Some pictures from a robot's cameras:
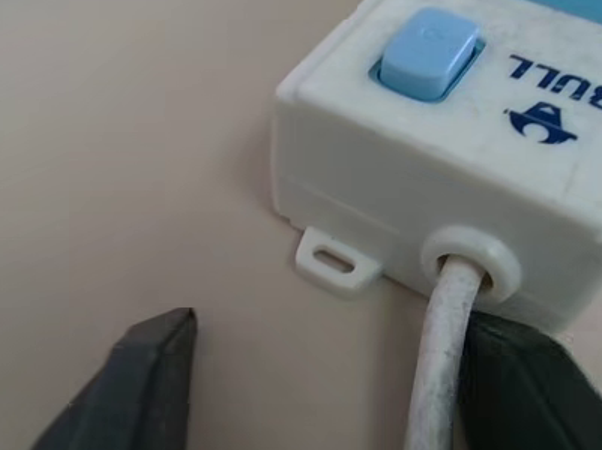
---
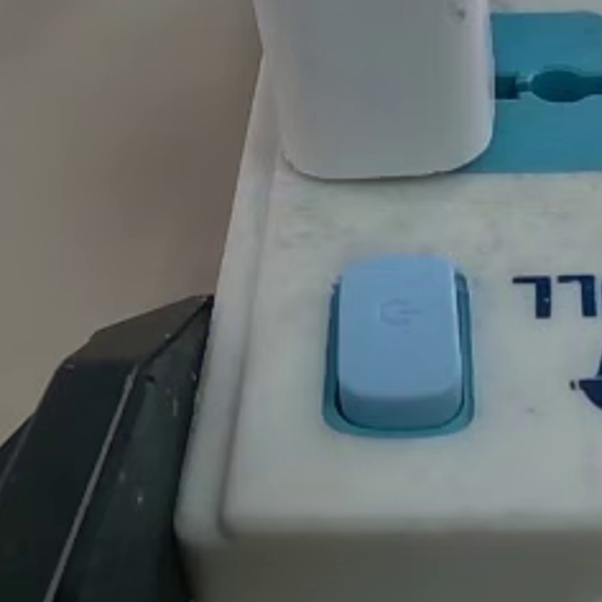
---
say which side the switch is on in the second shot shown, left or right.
Right
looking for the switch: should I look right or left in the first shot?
Right
